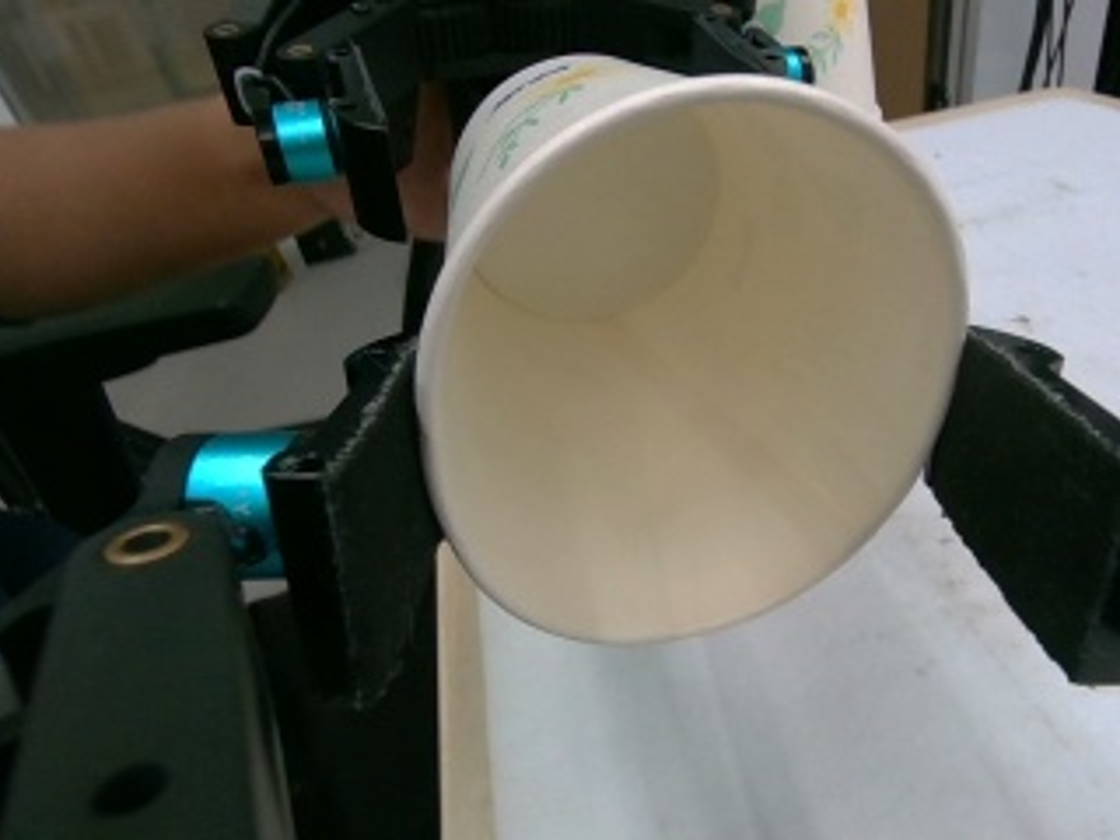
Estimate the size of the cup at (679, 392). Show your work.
Real size ≈ 7.1 cm
Edges: (627, 641), (747, 76)
Apparent size = sqrt((747 - 627)^2 + (641 - 76)^2) = 578 px
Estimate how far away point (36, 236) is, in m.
0.328
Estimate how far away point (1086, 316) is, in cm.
34.3
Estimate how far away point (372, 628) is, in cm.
7.7
